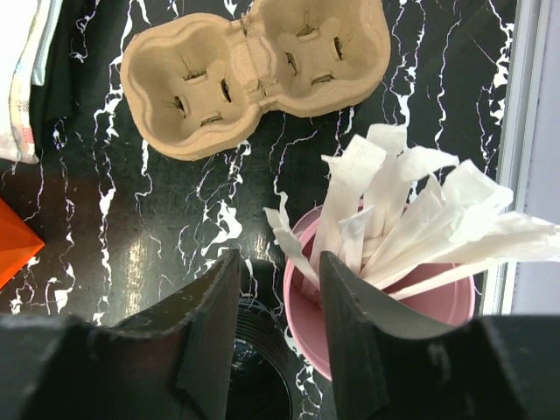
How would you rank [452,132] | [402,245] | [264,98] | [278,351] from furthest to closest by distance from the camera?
[452,132] > [264,98] > [278,351] > [402,245]

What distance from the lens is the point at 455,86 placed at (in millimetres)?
334

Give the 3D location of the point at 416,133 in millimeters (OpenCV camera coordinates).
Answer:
(131, -79, 336)

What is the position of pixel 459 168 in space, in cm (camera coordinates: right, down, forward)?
(6.5, -1.7, 12.6)

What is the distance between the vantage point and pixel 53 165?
343 millimetres

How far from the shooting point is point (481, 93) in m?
0.333

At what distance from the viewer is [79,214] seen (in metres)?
0.344

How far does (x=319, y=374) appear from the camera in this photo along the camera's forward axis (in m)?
0.344

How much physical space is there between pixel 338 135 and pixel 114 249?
0.827 feet

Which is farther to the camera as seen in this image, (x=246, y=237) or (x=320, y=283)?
(x=246, y=237)

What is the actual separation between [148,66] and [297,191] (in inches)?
6.75

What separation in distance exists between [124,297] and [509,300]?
392 mm

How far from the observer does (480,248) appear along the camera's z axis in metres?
0.145

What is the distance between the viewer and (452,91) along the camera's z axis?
0.334m

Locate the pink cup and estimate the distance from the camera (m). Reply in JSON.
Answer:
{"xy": [437, 302], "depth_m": 0.210}

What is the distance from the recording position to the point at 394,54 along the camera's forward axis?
33.4 centimetres

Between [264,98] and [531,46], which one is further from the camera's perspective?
[531,46]

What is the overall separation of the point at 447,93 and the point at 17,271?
1.536 feet
